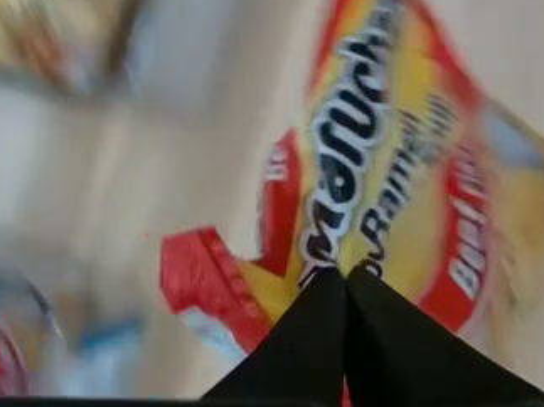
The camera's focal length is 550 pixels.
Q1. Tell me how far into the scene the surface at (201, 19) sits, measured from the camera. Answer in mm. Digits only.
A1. 311

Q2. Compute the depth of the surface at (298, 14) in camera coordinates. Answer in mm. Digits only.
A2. 295

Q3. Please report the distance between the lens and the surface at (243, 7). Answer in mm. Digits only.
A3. 304

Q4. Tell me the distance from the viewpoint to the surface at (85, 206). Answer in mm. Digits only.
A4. 326

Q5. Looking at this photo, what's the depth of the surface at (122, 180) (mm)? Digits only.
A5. 320

